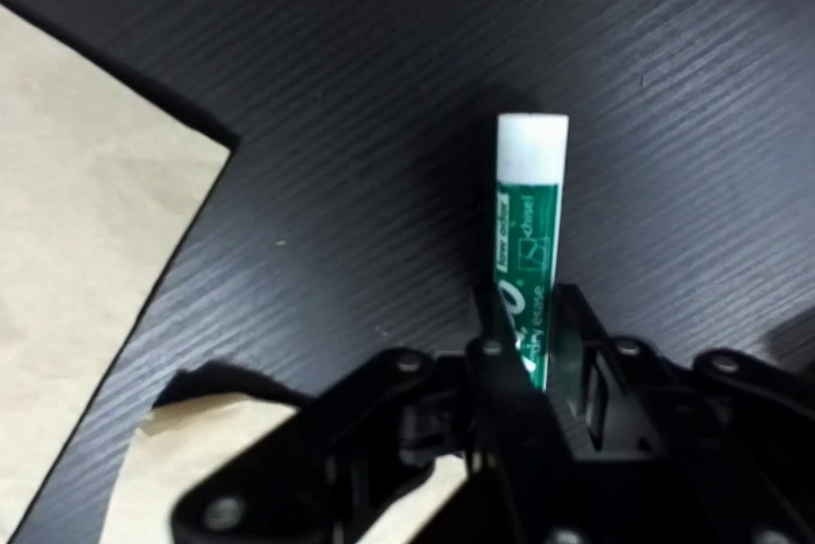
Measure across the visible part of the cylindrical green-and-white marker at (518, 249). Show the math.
True span ≈ 1.7 cm
Edges: (495, 248), (556, 251)
Span in the image = √((556 - 495)² + (251 - 248)²) = 61 px
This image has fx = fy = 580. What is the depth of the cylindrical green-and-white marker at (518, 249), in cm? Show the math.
Depth = focal length × true span / span in the image = 580 × 1.7 / 61 = 16.2 cm
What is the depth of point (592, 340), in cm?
13.1
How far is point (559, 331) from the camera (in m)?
0.153
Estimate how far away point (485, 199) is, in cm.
17.1
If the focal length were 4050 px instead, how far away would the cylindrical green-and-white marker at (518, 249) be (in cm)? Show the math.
Depth = focal length × true span / span in the image = 4050 × 1.7 / 61 = 112.9 cm
